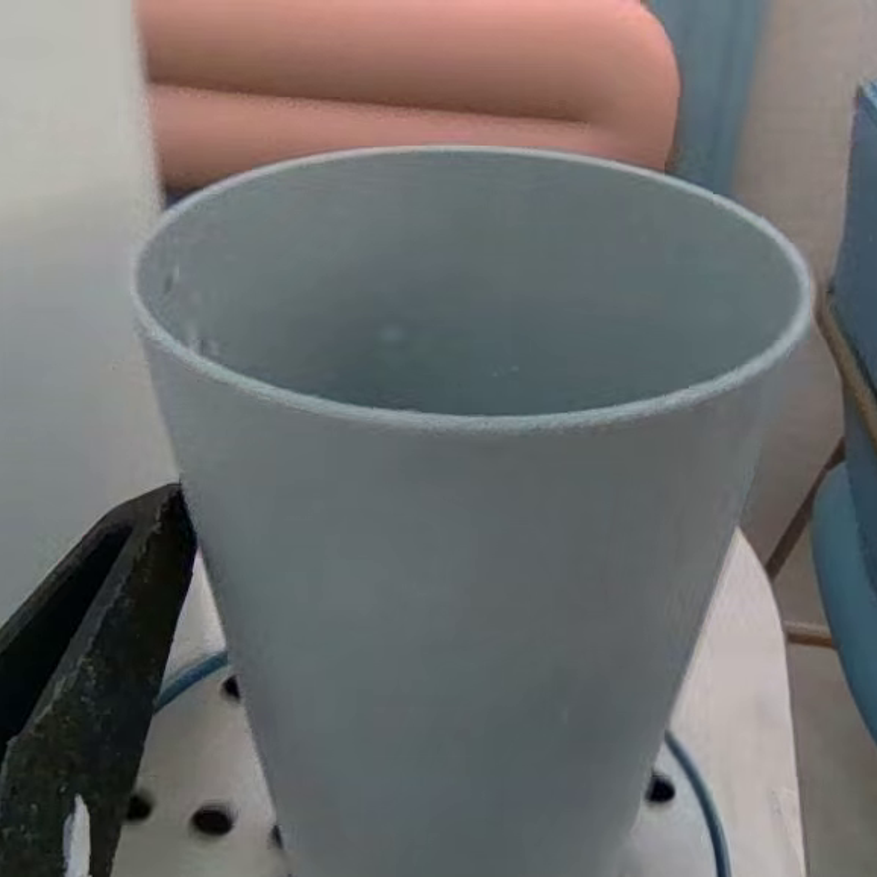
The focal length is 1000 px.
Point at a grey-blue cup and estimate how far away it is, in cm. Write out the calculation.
Location: (474, 331)
Edges: (285, 831), (522, 153)
Apparent size = sqrt((522 - 285)^2 + (831 - 153)^2) = 718 px
True size ≈ 10.7 cm
Distance = focal length * true size / apparent size = 1000 * 10.7 / 718 = 14.9 cm
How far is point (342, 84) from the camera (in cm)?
90.7
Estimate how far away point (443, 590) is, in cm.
10.6
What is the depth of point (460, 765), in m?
0.128
